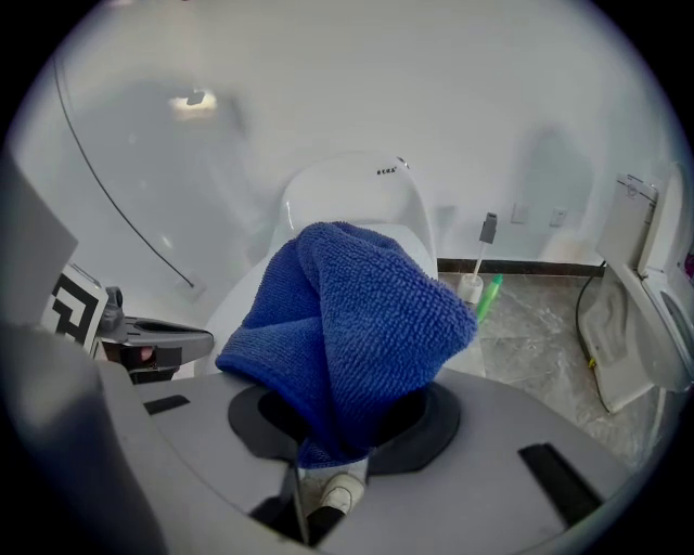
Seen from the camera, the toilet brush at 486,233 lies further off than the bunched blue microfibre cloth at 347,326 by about 400 mm.
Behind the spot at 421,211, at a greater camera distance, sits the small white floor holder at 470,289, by 298 mm.
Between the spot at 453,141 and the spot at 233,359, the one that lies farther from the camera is the spot at 453,141.
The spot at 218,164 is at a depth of 551 mm.
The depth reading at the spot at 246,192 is 720 mm.
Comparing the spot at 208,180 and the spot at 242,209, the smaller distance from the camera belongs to the spot at 208,180.
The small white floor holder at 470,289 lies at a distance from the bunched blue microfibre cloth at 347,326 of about 775 mm.
